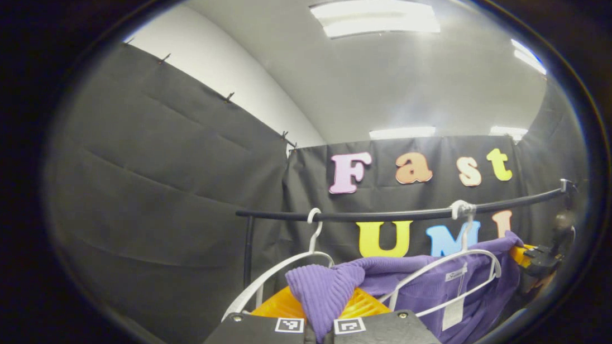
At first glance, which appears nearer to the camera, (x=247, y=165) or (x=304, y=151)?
(x=247, y=165)

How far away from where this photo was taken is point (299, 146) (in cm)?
160.7

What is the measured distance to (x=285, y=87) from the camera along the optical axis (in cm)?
243.5

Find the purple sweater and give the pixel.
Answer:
(417,297)

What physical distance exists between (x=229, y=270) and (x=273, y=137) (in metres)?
1.121

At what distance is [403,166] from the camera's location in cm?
100.0

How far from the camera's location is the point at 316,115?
2.872 m

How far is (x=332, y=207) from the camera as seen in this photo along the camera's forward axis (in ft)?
3.502

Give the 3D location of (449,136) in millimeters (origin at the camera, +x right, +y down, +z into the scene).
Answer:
(978, -301, 917)

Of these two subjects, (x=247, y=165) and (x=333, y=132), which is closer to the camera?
(x=247, y=165)

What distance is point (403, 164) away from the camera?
100.8 cm

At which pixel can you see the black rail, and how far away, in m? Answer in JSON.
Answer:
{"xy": [393, 215], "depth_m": 0.255}

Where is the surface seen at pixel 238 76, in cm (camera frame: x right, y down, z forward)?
(-74.6, -118.7, 159.0)

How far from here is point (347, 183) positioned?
111.2 cm

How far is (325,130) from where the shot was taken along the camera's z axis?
3.178 meters

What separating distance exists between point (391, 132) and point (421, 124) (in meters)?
0.550

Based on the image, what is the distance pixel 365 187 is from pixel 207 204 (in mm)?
903

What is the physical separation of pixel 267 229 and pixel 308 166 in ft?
1.956

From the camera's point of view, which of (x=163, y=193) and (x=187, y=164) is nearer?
(x=163, y=193)
